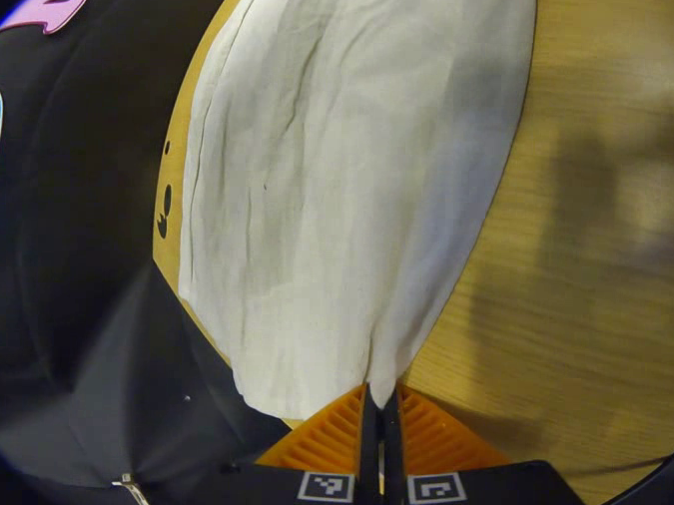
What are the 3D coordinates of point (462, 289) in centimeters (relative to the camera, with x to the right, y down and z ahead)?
(4.7, 1.6, 11.3)

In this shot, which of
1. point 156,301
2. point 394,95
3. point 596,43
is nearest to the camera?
point 596,43

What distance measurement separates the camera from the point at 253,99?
0.224m

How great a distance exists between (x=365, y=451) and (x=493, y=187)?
0.368 feet

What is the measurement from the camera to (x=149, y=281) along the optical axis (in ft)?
2.029

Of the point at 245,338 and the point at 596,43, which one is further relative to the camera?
the point at 245,338

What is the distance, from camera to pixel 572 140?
7.8 cm

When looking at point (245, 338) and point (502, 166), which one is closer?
point (502, 166)

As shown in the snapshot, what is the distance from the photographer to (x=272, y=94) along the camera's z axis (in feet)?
0.671

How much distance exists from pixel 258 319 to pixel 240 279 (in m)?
0.039

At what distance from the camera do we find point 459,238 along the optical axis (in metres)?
0.110

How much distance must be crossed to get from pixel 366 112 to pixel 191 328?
642mm

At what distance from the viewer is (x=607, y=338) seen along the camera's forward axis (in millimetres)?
71

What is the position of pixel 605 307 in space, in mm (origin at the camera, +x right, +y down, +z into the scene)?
(83, 21, 72)

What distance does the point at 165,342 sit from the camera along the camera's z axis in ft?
1.915

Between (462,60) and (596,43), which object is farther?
(462,60)

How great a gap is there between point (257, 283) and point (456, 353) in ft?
0.484

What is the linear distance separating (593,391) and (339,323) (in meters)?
0.119

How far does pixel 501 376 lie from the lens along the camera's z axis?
0.329 feet

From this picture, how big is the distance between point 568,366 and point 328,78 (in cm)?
20.2

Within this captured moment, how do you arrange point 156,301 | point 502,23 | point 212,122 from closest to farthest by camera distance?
1. point 502,23
2. point 212,122
3. point 156,301

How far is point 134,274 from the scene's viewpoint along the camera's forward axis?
23.59 inches

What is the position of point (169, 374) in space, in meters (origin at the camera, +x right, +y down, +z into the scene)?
(-0.358, 0.281, 0.554)
